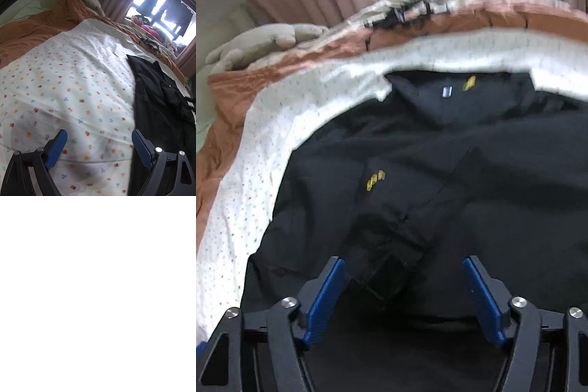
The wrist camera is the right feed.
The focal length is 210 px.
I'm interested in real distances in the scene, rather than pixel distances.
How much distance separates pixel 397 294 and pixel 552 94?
1.049 ft

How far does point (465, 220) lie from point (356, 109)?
247 mm

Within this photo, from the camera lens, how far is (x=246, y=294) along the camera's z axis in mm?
215

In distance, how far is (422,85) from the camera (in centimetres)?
31.4

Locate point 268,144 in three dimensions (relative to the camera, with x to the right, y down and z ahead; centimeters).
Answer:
(-29.4, -12.6, 43.9)

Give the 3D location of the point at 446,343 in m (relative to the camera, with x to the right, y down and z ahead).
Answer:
(0.040, 0.110, 0.128)

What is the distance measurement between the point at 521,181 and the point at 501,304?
0.478 ft

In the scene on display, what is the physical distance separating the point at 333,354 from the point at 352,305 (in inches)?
2.10

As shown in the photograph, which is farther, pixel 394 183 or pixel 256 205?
pixel 256 205

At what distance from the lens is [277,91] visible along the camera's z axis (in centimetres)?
50.4

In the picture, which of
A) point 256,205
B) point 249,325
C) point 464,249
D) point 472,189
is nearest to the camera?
point 249,325

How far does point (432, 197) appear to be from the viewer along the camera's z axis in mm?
203

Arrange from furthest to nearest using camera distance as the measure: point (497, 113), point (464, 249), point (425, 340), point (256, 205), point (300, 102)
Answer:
point (300, 102) → point (256, 205) → point (497, 113) → point (464, 249) → point (425, 340)

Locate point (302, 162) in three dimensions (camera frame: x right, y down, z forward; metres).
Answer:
(-0.132, -0.050, 0.295)

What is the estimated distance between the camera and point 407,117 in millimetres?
269

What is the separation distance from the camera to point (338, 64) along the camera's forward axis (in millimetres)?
451

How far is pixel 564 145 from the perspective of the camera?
175 mm

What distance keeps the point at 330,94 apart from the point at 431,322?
0.479m

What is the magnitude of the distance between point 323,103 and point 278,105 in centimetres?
18.0

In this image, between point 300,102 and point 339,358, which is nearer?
point 339,358

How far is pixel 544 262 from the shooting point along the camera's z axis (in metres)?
0.133

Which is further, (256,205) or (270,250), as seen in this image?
(256,205)

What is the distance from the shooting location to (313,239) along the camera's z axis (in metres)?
0.224
